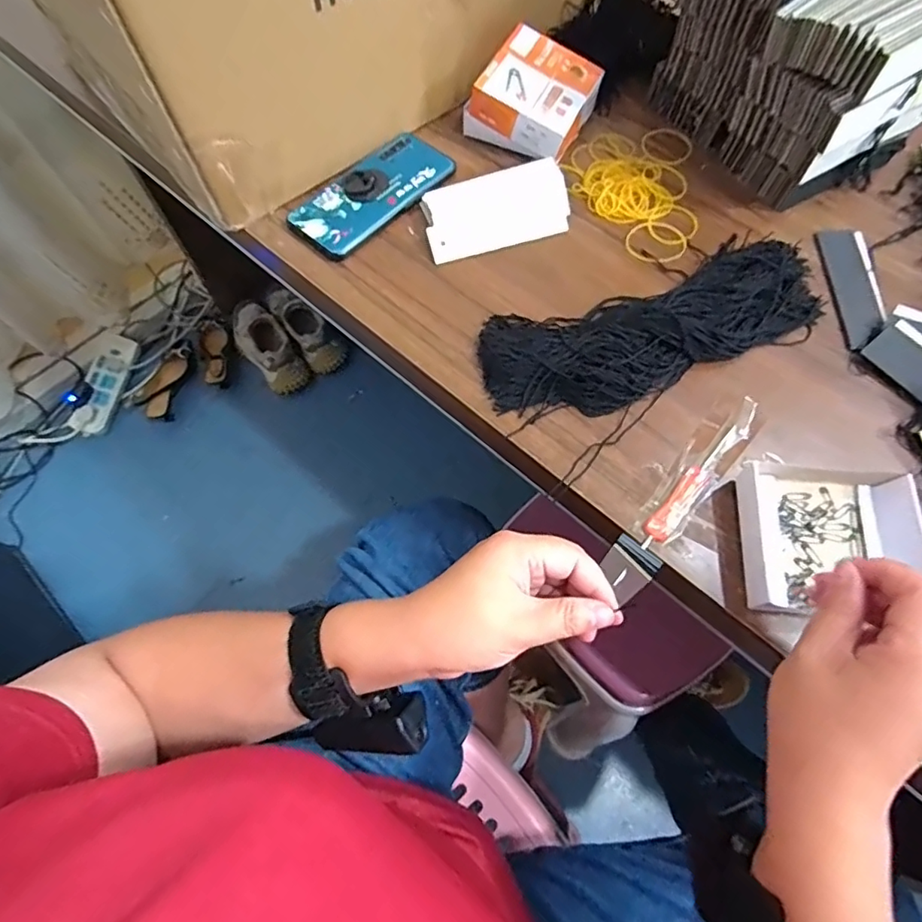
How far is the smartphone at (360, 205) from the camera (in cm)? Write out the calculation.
Edges: (309, 243), (433, 147)
Real size parallel to the image plane ≈ 14.7 cm
Apparent size = sqrt((433 - 309)^2 + (243 - 147)^2) = 157 px
Focal length ≈ 540 px
Depth = focal length * real size / apparent size = 540 * 14.7 / 157 = 50.6 cm
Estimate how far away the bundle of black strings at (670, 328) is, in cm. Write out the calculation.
Edges: (483, 386), (808, 281)
Real size parallel to the image plane ≈ 27.3 cm
Apparent size = sqrt((808 - 483)^2 + (386 - 281)^2) = 342 px
Depth = focal length * real size / apparent size = 540 * 27.3 / 342 = 43.1 cm
